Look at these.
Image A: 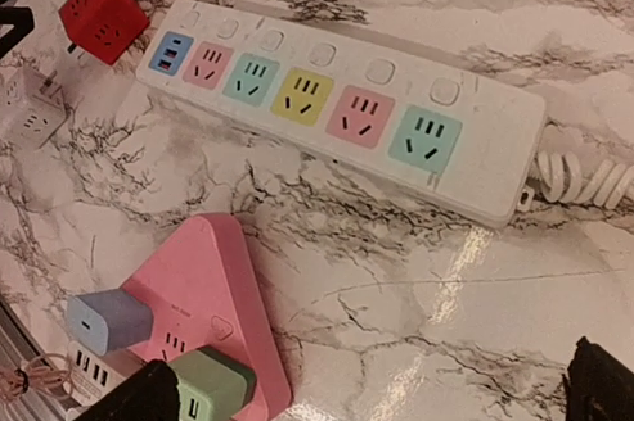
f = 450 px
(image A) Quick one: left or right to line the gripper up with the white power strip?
Right.

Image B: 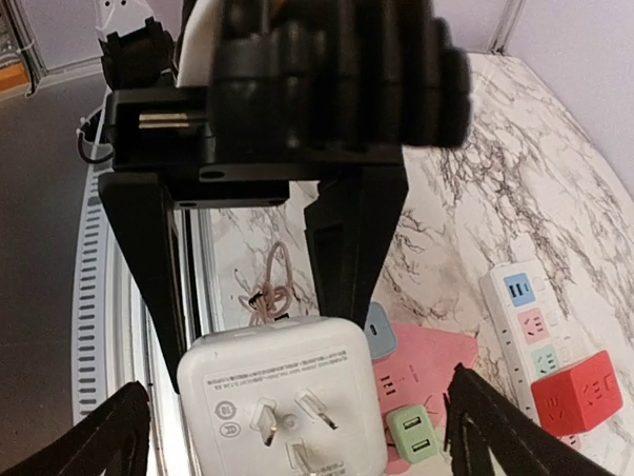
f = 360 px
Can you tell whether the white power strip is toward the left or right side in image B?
Right.

